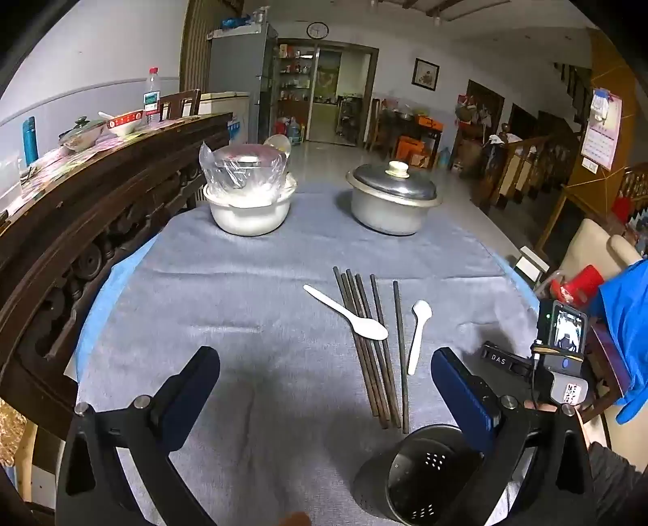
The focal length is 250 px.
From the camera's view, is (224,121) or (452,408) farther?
(224,121)

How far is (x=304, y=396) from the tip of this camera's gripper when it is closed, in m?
0.139

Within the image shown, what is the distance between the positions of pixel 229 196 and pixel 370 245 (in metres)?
0.273

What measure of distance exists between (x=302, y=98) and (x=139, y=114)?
4.173m

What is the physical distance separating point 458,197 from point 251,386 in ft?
10.946

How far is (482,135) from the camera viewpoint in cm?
364.4

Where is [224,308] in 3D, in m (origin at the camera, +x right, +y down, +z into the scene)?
(-0.130, 0.040, 0.308)

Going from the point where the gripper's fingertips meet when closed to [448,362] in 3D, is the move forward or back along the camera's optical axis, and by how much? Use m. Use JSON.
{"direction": "back", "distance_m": 0.039}

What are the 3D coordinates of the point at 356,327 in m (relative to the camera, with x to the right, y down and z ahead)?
(0.041, 0.062, 0.308)

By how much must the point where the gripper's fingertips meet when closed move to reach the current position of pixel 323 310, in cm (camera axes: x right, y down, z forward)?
(0.0, 0.9, 20.0)

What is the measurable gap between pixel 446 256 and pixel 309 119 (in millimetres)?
4377

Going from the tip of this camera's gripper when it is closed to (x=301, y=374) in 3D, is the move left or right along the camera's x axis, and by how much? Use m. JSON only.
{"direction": "left", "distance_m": 0.024}

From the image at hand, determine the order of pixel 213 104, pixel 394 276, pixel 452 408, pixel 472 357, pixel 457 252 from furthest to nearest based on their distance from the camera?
pixel 213 104, pixel 457 252, pixel 394 276, pixel 472 357, pixel 452 408

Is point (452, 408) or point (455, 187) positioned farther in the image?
point (455, 187)

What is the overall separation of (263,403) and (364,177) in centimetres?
45.3

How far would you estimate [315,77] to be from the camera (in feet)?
10.928

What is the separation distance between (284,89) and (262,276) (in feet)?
14.765

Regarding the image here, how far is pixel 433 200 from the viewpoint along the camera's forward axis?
0.467 metres

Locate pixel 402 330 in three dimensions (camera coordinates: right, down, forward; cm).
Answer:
(10.5, 7.1, 31.6)

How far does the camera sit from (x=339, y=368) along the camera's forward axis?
0.267 m

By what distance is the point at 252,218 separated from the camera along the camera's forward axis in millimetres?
414

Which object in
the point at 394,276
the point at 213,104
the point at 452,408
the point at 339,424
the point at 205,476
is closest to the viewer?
the point at 452,408

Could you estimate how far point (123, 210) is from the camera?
0.303 metres

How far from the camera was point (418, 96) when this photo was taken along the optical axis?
11.018 ft

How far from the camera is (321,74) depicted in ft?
11.249

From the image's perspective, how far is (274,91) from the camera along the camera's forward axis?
2689mm

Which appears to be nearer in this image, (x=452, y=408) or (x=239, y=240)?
(x=452, y=408)
